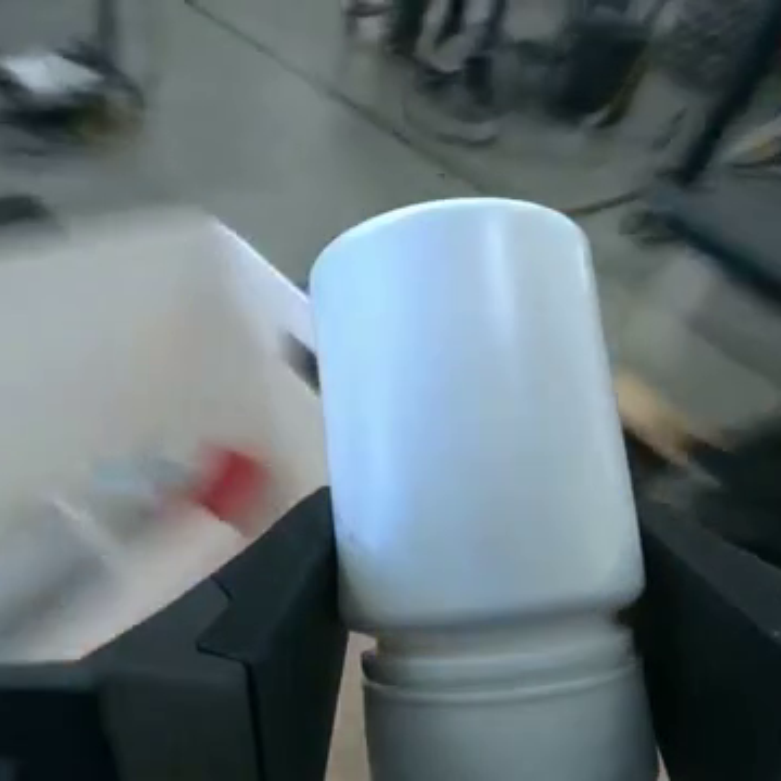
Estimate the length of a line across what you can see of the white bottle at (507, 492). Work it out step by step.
Actual span ≈ 3.7 cm
Opposite edges: (335, 510), (628, 481)
Span in the image = sqrt((628 - 335)^2 + (510 - 481)^2) = 294 px
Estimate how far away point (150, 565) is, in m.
0.487
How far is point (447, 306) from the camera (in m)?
0.085
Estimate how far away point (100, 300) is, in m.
0.433
